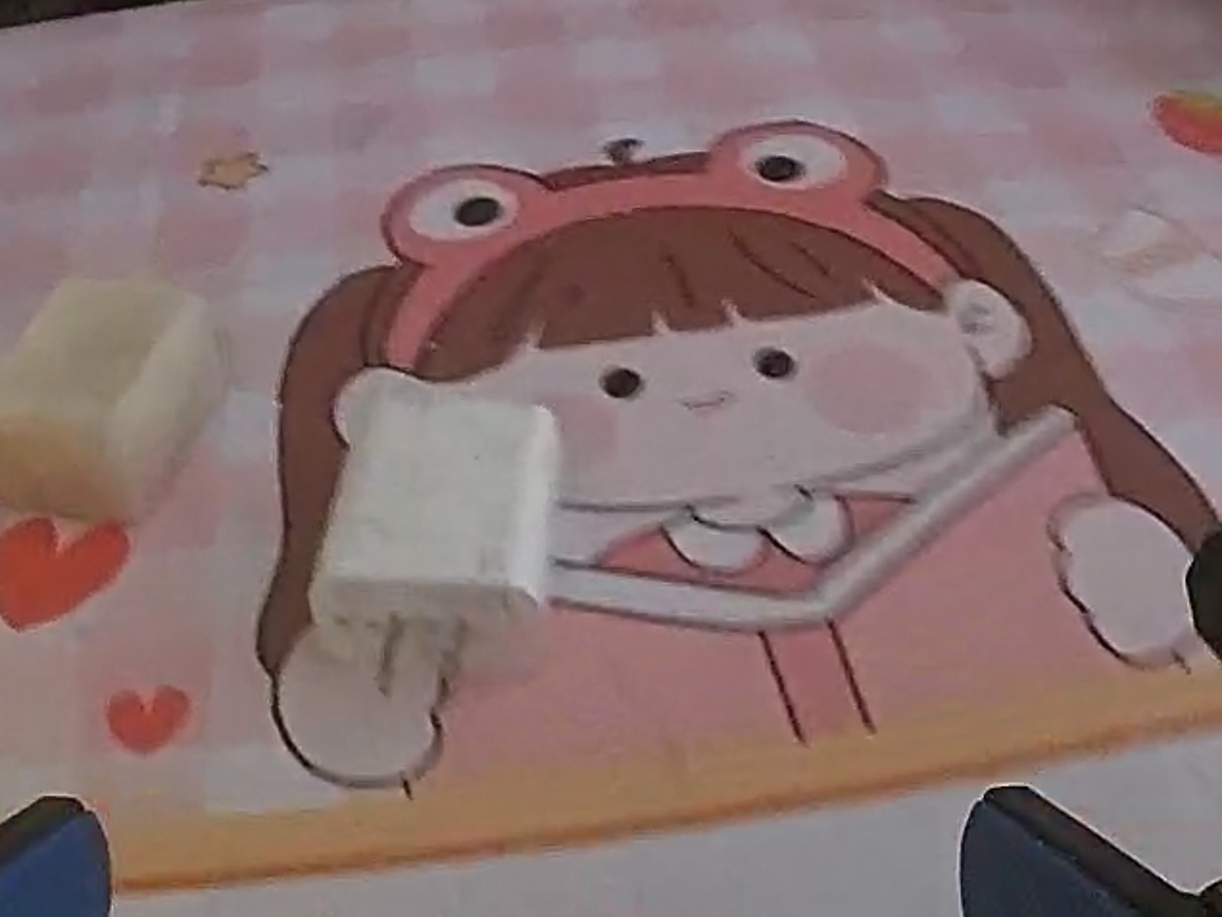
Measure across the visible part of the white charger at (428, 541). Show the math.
Real size ≈ 4.3 cm
Edge pixels: (330, 523), (549, 564)
Size in pixels = √((549 − 330)² + (564 − 523)²) = 223 px
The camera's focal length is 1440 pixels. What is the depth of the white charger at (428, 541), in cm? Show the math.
Distance from the camera = focal length × real size ÷ size in pixels = 1440 × 4.3 ÷ 223 = 27.8 cm
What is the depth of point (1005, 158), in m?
0.406
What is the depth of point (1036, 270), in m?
0.367
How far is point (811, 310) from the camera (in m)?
0.358
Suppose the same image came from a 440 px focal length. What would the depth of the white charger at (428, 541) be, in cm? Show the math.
Distance from the camera = focal length × real size ÷ size in pixels = 440 × 4.3 ÷ 223 = 8.5 cm
